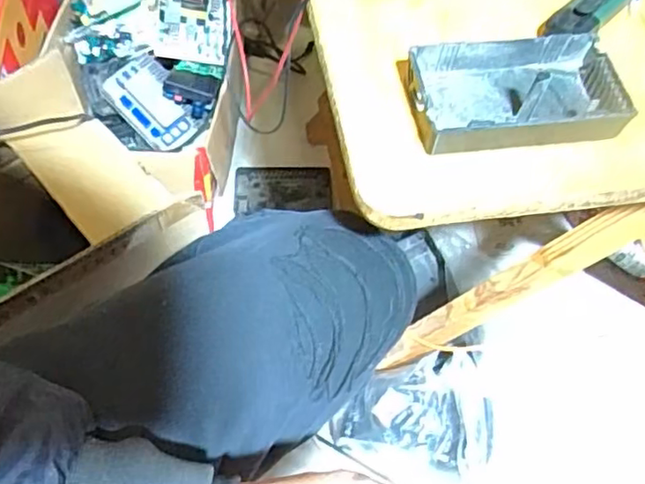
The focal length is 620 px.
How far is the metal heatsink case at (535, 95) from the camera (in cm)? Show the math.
Edge pixels: (410, 105), (624, 86)
True size ≈ 13.2 cm
Size in the image = sqrt((624 - 410)^2 + (105 - 86)^2) = 215 px
Distance from the camera = focal length * true size / size in the image = 620 * 13.2 / 215 = 38.1 cm
